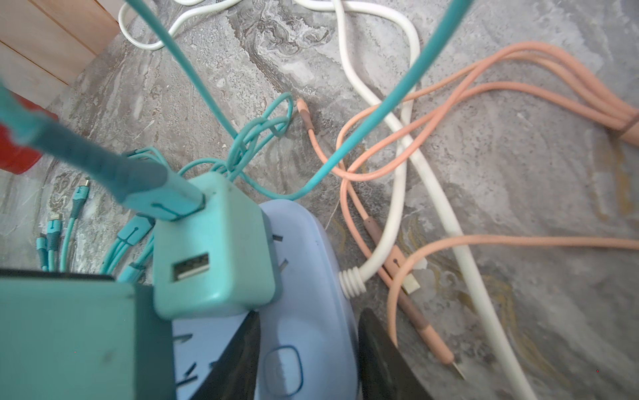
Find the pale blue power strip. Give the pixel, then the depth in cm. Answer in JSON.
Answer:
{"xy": [304, 249], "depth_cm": 10.1}

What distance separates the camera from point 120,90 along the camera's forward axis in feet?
0.915

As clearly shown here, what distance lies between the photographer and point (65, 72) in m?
0.390

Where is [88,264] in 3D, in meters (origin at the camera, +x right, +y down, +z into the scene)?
(-0.187, 0.056, 0.194)

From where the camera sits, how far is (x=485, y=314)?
0.318 ft

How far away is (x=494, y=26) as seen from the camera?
0.141 metres

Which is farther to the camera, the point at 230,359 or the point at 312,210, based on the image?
the point at 312,210

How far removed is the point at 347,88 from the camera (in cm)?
16.4

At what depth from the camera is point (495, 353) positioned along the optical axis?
9.3cm

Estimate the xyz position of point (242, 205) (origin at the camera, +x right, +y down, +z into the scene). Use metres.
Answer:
(-0.022, 0.003, 0.080)

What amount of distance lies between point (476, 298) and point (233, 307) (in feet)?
0.340

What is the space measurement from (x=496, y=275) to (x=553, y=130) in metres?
0.076

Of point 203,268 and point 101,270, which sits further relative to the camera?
point 101,270

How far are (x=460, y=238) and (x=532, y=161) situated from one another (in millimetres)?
63

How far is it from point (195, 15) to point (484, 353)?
381 millimetres

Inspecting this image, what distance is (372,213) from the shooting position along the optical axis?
128 mm

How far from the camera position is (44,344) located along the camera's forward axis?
46 mm

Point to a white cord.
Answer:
(390, 225)

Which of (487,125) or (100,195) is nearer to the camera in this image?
(487,125)

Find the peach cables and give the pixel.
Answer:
(484,87)
